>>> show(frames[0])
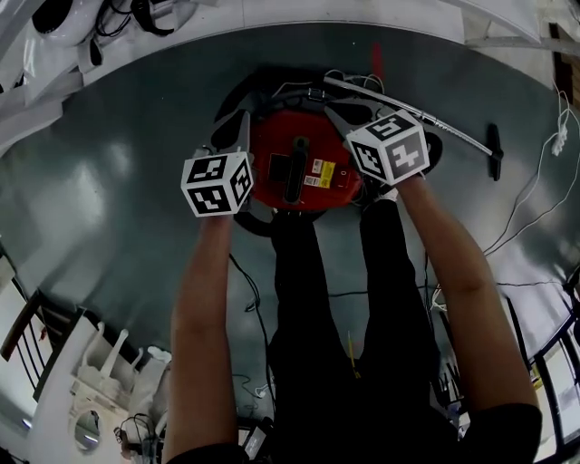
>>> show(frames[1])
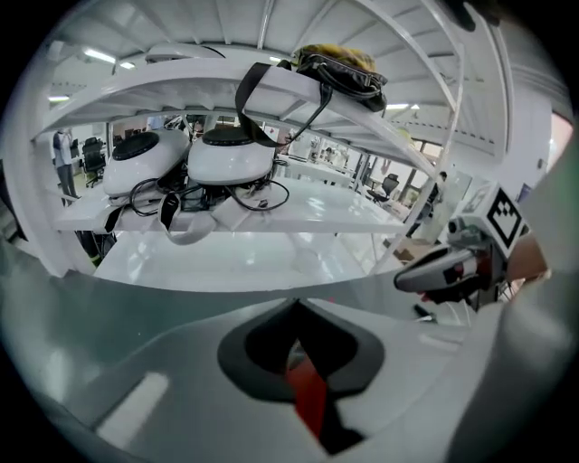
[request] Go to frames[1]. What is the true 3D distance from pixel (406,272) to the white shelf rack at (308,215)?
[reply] About 36.6 centimeters.
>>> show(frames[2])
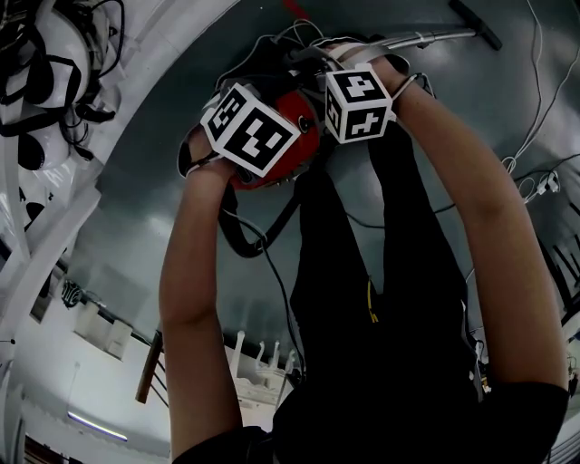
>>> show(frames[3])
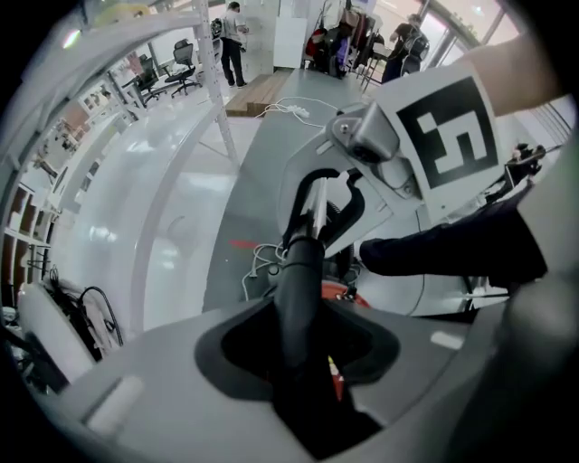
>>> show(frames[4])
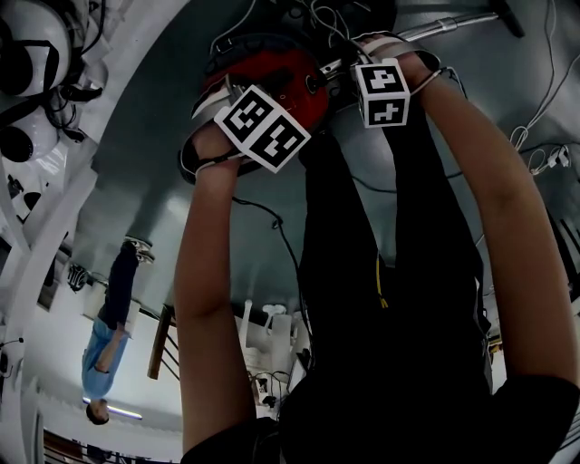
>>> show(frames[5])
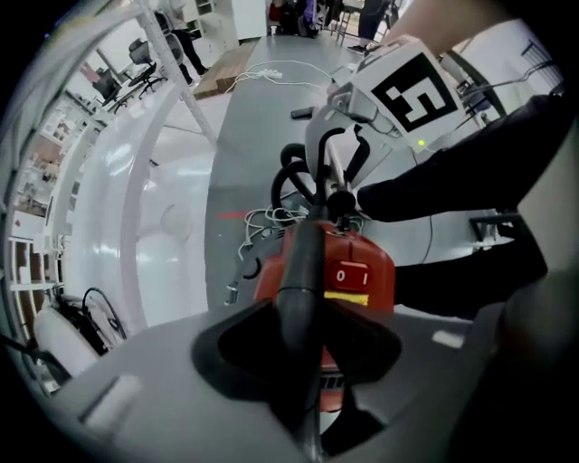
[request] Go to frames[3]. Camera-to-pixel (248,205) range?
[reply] Around 65.5 centimeters.
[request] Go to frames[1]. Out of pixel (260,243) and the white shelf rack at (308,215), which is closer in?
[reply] It's the white shelf rack at (308,215).
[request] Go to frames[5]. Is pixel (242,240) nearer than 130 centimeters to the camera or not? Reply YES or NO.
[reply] YES
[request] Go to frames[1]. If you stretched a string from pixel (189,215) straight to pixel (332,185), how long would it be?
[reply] Roughly 97.7 centimeters in a straight line.
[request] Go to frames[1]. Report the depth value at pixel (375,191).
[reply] The camera is 342.9 centimeters from pixel (375,191).
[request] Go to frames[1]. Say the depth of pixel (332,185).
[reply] It's roughly 103.0 centimeters from the lens.
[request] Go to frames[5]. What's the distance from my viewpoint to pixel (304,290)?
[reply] Pixel (304,290) sits about 8.4 centimeters away.
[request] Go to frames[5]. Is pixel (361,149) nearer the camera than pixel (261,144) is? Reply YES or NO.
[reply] YES
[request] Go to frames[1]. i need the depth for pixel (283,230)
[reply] It's about 44.0 centimeters away.
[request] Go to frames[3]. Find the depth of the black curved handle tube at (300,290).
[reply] Looks like 9.3 centimeters.
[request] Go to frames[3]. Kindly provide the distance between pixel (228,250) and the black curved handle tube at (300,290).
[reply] Roughly 57.3 centimeters.
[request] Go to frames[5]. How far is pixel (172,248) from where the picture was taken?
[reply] 61.8 centimeters from the camera.
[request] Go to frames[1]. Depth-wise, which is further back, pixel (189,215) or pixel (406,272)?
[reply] Farther: pixel (189,215)
